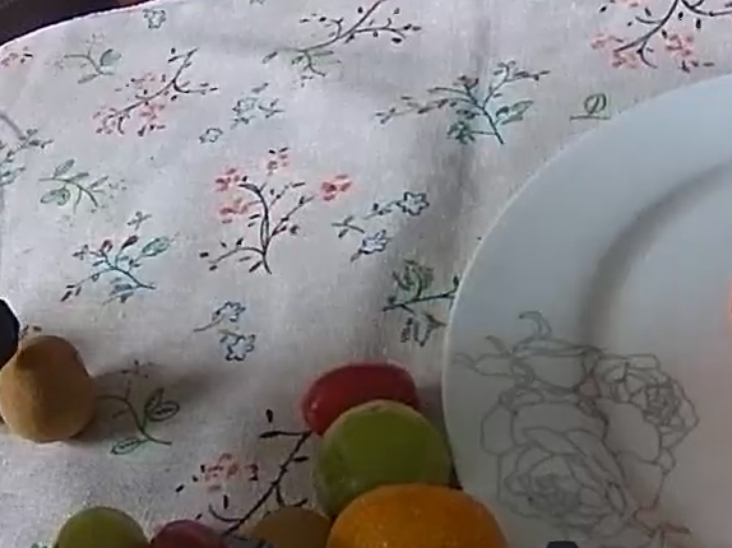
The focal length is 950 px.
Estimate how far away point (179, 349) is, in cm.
27.0
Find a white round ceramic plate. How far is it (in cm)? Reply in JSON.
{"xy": [602, 386], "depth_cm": 21.7}
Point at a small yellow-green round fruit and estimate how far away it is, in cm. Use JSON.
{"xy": [42, 386], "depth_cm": 24.3}
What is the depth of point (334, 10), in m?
0.376
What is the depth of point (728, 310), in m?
0.224
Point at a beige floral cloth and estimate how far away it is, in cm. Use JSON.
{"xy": [248, 185], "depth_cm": 31.6}
